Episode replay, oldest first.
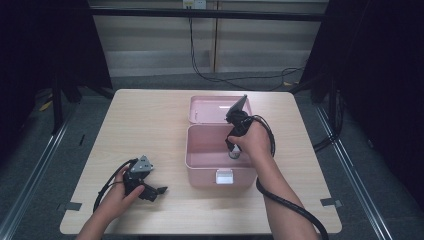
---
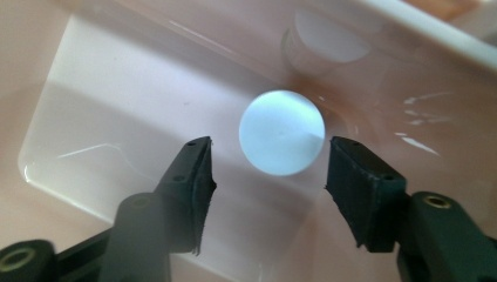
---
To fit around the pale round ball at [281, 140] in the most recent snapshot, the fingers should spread 0.038 metres.
